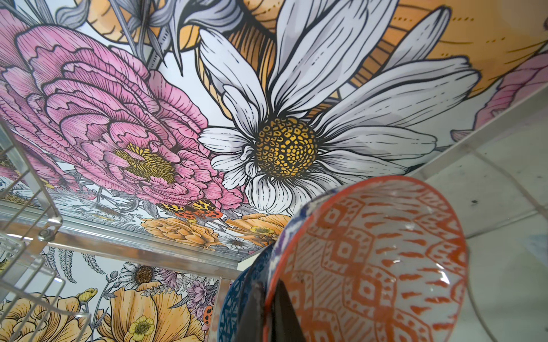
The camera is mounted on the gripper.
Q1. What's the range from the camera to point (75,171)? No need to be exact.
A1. Approx. 36 centimeters

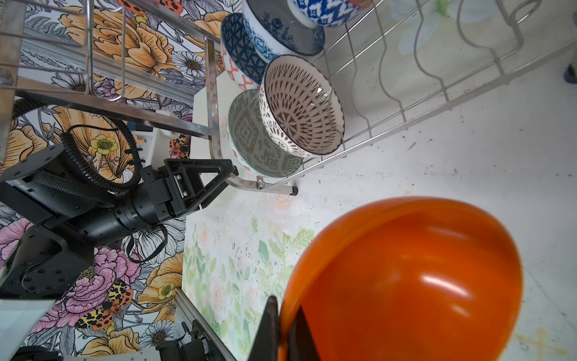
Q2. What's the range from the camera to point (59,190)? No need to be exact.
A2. Approx. 20 centimeters

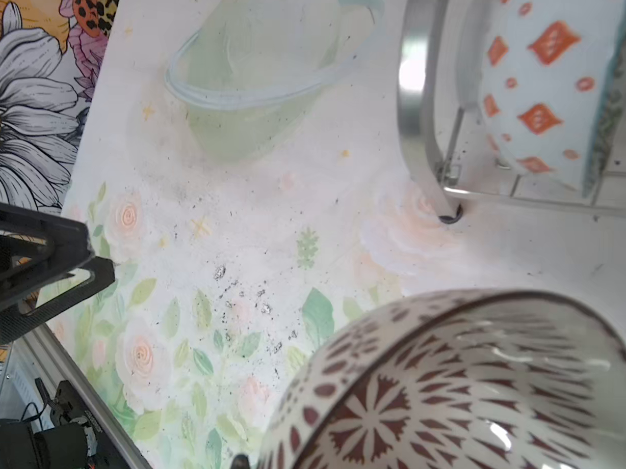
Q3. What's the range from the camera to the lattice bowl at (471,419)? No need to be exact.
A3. Approx. 13 centimeters

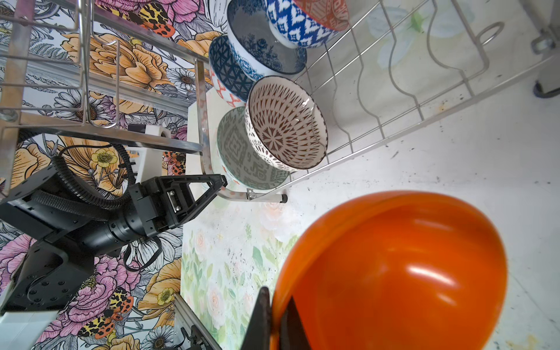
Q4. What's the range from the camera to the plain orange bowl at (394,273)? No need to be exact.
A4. Approx. 13 centimeters

